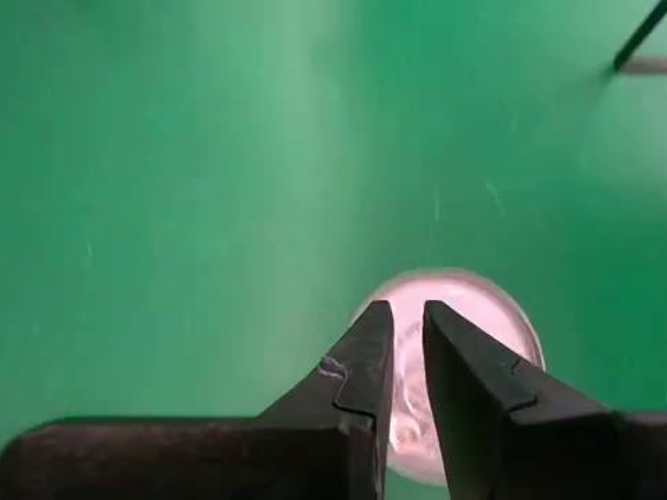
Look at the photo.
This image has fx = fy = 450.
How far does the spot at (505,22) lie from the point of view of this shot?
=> I'd say 12.4 in.
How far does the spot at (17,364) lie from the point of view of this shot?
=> I'd say 10.4 in.
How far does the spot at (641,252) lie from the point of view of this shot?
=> I'd say 10.2 in.
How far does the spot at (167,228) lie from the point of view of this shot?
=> I'd say 11.1 in.
